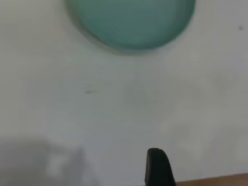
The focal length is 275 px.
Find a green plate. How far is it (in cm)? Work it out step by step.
Position in the image: (131, 17)
Endpoints: (75, 23), (187, 23)
Span in the image = 187 - 75 = 112 px
True span ≈ 17.3 cm
Distance = focal length · true span / span in the image = 275 · 17.3 / 112 = 42.5 cm
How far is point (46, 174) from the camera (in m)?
0.357
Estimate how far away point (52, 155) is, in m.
0.363
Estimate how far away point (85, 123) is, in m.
0.380
